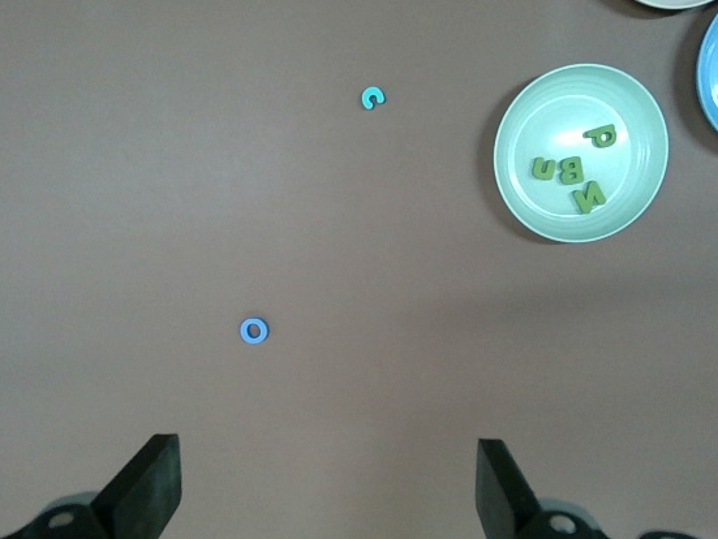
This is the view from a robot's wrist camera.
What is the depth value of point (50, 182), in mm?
Depth: 601 millimeters.

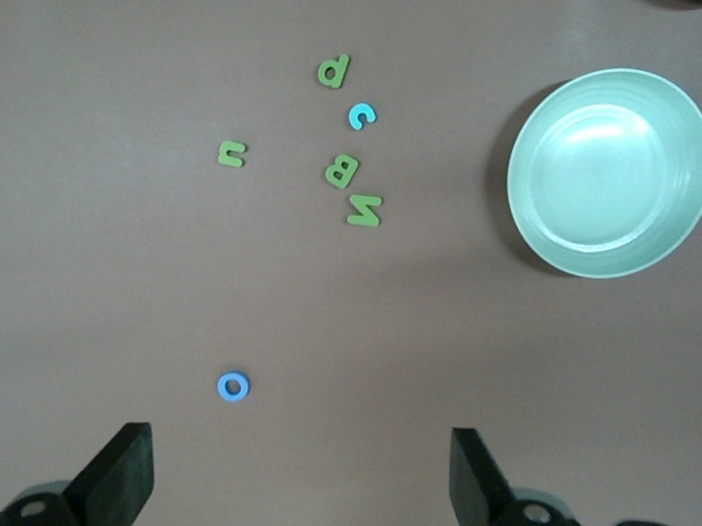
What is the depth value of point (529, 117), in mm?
Depth: 474 millimeters.

